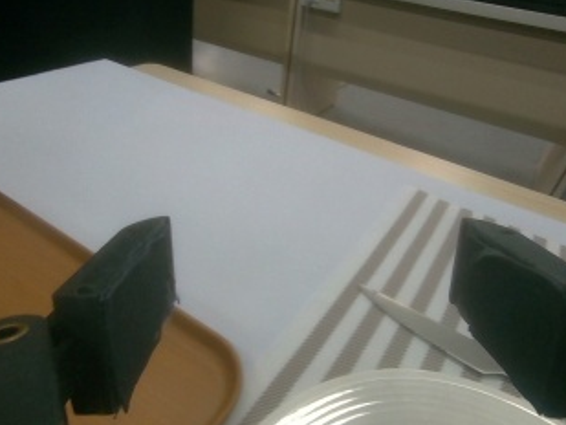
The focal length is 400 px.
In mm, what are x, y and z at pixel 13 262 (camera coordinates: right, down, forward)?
(-193, 36, 281)

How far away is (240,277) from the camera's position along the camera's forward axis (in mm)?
298

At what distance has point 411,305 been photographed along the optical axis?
0.963 feet

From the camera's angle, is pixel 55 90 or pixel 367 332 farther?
pixel 55 90

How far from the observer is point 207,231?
33.6 cm

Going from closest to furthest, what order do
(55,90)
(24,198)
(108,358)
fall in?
1. (108,358)
2. (24,198)
3. (55,90)

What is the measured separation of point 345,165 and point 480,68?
1326 mm

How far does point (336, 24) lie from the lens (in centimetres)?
169.0

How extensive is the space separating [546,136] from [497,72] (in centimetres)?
30.9

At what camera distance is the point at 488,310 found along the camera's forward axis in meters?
0.080

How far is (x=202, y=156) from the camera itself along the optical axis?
43.6 cm

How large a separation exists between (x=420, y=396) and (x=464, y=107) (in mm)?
1613

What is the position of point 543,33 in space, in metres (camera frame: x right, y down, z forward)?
(0.882, -0.606, 1.355)

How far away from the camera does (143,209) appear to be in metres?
0.352

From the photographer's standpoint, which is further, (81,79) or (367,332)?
(81,79)

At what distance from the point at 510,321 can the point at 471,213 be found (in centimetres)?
35.8

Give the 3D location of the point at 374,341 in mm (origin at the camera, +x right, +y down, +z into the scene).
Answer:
(60, 85, 263)

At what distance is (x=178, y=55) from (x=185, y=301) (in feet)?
4.699

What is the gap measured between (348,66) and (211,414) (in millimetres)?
1741

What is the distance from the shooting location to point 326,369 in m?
0.243

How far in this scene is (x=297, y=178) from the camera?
0.419 meters

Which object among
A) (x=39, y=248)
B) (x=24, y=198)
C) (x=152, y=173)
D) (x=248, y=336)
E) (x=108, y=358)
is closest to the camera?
(x=108, y=358)

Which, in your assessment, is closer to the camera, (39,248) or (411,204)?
(39,248)
